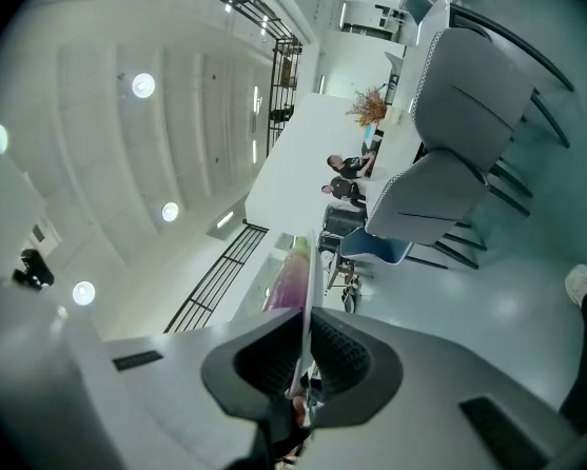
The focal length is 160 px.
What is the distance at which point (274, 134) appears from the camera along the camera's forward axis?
5.412 meters

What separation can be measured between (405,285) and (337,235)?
8.815 feet

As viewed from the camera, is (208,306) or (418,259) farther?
(208,306)

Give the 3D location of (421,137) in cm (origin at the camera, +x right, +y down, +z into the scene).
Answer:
(38.5, -30.4, 35.5)

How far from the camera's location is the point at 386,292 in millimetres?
1893

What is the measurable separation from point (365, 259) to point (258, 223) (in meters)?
5.170

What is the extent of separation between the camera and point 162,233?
17.058ft

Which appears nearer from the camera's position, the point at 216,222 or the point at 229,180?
the point at 216,222

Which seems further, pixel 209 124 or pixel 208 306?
pixel 209 124

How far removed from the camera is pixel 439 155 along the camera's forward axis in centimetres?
35.7

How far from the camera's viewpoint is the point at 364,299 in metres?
2.660

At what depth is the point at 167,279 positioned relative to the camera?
410.8 centimetres

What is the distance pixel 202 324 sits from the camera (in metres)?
3.439

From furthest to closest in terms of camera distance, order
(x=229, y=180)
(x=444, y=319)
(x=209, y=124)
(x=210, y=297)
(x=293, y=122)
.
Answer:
(x=229, y=180) > (x=209, y=124) > (x=210, y=297) > (x=293, y=122) > (x=444, y=319)

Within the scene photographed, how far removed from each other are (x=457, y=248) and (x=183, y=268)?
599.3cm

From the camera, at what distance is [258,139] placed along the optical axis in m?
7.769

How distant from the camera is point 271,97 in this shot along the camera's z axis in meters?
4.499

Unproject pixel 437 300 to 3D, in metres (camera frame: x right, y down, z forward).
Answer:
(1.125, 0.529, 0.915)

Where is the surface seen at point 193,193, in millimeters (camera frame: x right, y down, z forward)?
(-4305, -1760, 6226)

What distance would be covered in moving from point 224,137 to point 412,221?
823.0 centimetres

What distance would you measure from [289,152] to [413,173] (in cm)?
402.2

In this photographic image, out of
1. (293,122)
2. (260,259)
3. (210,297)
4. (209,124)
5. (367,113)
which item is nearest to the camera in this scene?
(367,113)

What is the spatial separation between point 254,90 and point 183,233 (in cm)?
718.4
